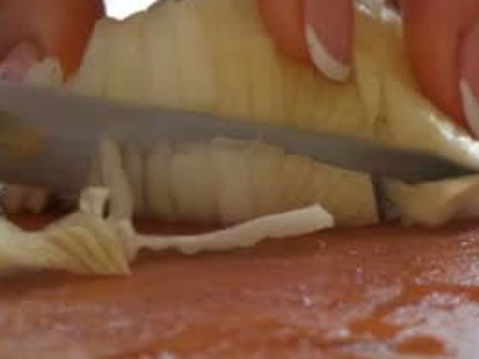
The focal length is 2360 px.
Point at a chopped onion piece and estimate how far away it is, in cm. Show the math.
Position in the image: (243, 232)
Opposite edges: (135, 246), (334, 219)
Apparent size = √((334 - 135)² + (246 - 219)²) = 201 px
Physical size ≈ 2.6 cm
Distance = focal length × physical size / apparent size = 2360 × 2.6 / 201 = 30.5 cm
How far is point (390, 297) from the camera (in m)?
0.286
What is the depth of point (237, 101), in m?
0.313
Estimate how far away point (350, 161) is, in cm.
31.3
